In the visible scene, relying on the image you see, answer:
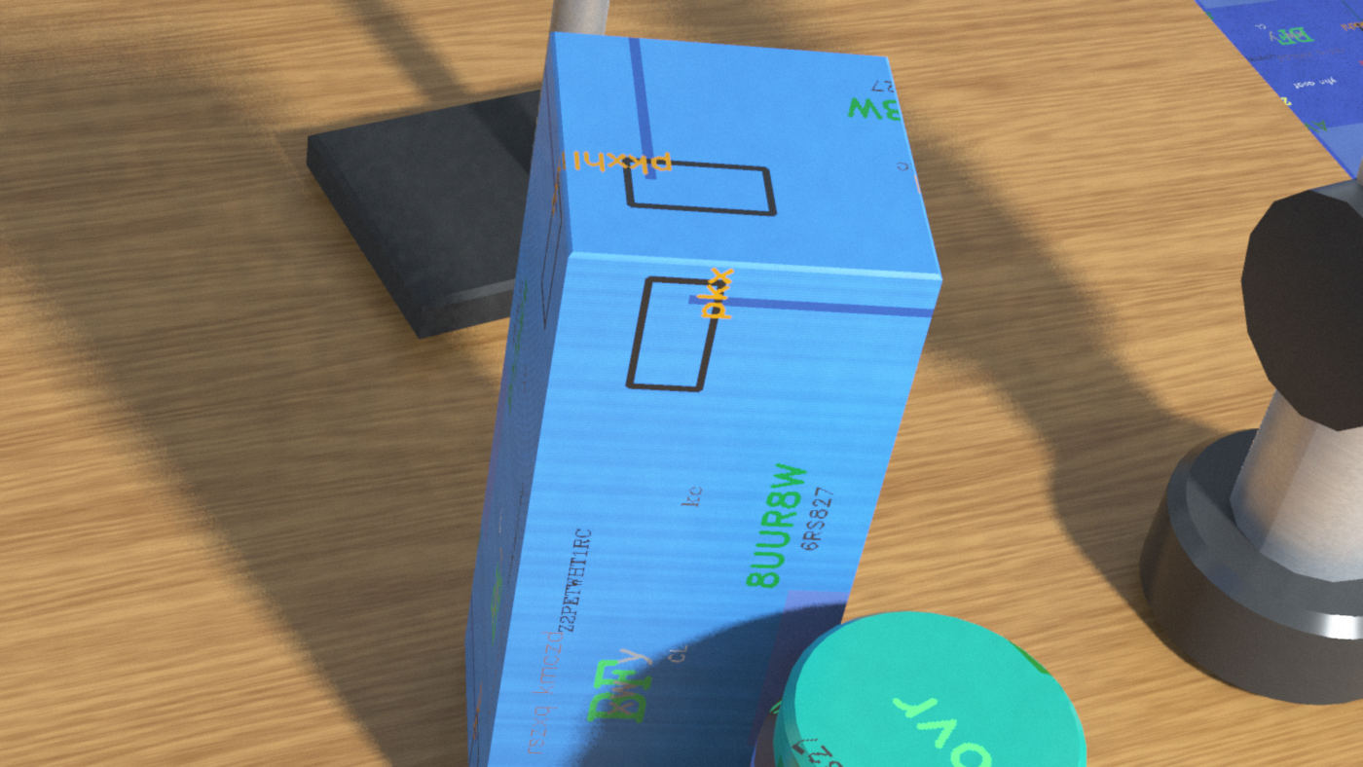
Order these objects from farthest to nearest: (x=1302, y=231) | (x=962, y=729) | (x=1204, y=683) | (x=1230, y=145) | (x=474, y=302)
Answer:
(x=1230, y=145) > (x=474, y=302) > (x=1204, y=683) > (x=1302, y=231) > (x=962, y=729)

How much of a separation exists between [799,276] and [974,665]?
97 mm

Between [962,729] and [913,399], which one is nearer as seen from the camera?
[962,729]

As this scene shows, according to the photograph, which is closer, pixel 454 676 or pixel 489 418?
pixel 454 676

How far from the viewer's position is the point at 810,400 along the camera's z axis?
18.98 inches

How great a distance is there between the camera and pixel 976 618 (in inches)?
26.13

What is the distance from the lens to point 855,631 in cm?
50.6

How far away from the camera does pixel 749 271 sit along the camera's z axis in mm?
458

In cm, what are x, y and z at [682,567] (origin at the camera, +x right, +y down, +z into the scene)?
(0.0, 3.8, 51.3)

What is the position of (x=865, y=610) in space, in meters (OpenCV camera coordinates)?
(0.049, 0.061, 0.660)

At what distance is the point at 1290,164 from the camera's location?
2.759 feet

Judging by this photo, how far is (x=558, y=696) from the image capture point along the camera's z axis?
538 millimetres

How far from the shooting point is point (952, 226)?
0.79m

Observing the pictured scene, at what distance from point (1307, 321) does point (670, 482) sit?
0.617 feet

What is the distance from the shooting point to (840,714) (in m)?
0.49

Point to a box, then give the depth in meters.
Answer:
(690, 395), 0.478 meters

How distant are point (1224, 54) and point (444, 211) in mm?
314

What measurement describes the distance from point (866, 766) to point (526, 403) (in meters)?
0.10
